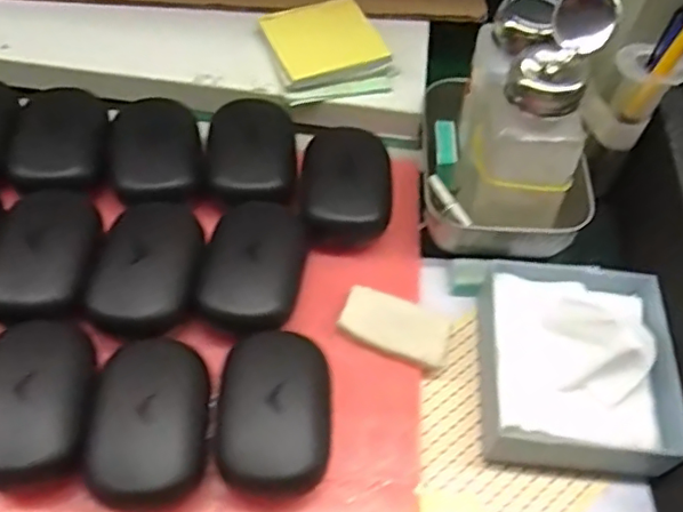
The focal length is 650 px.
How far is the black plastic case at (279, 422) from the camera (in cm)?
33.7
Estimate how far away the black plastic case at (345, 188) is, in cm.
41.7
